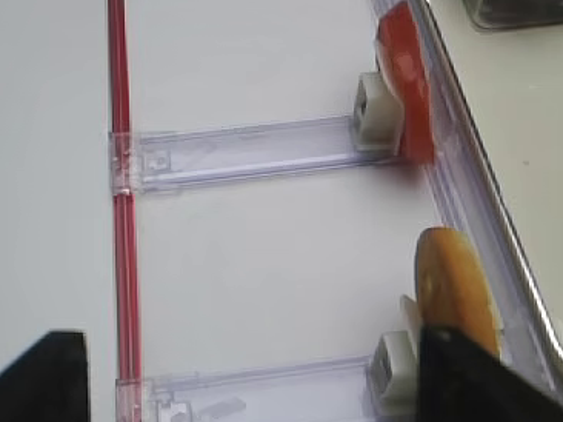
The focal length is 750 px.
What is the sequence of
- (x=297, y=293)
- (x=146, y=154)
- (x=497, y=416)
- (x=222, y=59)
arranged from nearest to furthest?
(x=497, y=416)
(x=297, y=293)
(x=146, y=154)
(x=222, y=59)

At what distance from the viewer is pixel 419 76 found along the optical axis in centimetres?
36.1

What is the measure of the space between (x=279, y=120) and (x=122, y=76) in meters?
0.098

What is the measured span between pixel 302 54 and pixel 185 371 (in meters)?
0.206

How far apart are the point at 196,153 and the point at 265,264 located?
78 millimetres

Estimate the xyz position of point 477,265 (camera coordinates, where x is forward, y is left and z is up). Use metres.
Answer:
(0.273, -0.070, -0.019)

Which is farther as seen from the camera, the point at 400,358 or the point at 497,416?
the point at 400,358

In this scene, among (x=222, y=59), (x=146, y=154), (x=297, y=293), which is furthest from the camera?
(x=222, y=59)

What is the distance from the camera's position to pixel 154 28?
0.460 meters

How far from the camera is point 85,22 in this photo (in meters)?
0.463

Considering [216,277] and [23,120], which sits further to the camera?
[23,120]

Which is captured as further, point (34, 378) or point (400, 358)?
point (400, 358)

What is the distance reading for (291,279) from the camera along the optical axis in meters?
0.368

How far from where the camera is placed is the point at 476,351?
0.351 feet

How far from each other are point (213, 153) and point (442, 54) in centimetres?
13.9

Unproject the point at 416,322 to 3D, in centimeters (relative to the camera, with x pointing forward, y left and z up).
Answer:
(30.1, -5.3, -4.4)

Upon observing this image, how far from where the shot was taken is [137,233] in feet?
1.248

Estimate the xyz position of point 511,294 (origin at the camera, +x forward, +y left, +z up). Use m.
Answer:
(0.358, -0.107, -0.039)

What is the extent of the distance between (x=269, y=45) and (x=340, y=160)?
0.310 feet

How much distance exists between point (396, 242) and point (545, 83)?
0.140 metres

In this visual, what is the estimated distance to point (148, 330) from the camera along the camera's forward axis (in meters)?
0.352

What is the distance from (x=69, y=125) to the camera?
0.418 meters

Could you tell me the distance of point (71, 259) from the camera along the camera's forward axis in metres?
0.371
